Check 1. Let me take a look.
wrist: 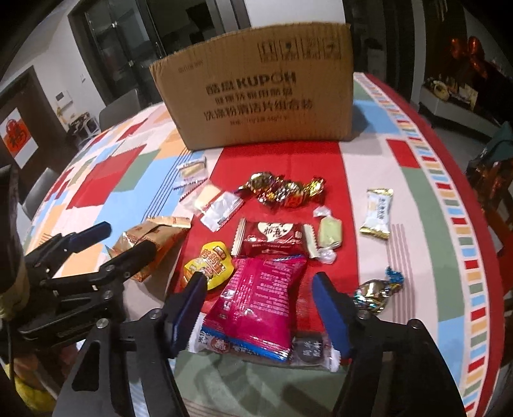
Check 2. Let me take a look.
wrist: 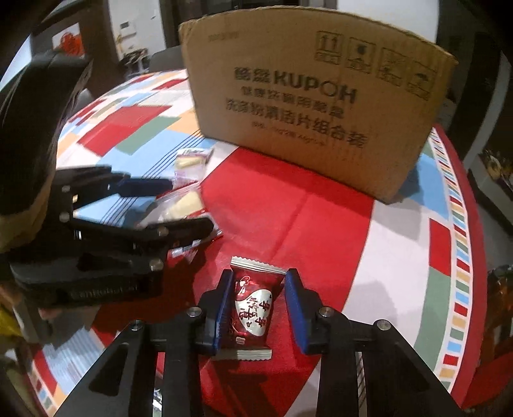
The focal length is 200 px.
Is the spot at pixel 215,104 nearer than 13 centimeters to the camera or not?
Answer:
Nope.
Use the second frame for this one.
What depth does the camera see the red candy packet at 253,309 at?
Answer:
9.9 centimeters.
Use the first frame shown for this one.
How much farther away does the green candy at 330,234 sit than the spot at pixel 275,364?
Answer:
4.9 centimeters.
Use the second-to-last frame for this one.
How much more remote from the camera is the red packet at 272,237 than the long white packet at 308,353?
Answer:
4.8 centimeters.
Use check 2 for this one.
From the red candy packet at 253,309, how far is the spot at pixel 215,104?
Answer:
19.2 centimeters.
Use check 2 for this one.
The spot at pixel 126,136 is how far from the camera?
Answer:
26.6 centimeters.
